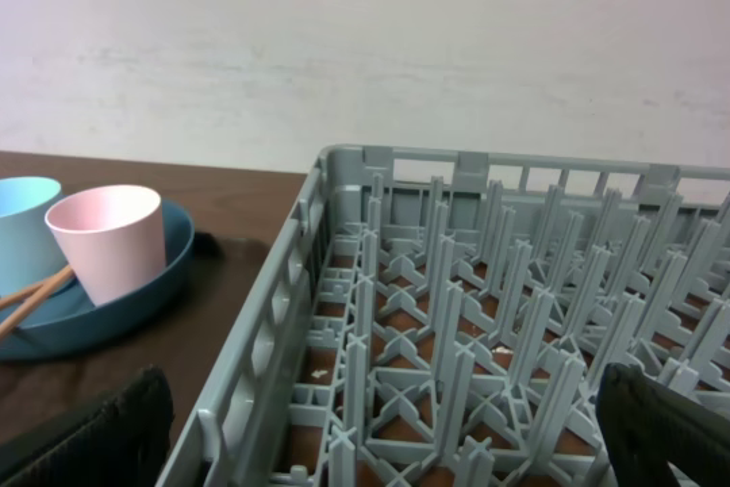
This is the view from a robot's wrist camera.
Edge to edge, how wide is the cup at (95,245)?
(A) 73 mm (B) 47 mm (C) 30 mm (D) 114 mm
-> (A) 73 mm
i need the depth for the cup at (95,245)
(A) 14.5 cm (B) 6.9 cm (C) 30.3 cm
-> (C) 30.3 cm
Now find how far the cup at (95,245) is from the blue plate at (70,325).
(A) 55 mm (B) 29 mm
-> (A) 55 mm
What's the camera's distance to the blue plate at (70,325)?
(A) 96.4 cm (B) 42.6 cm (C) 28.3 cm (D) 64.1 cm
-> (C) 28.3 cm
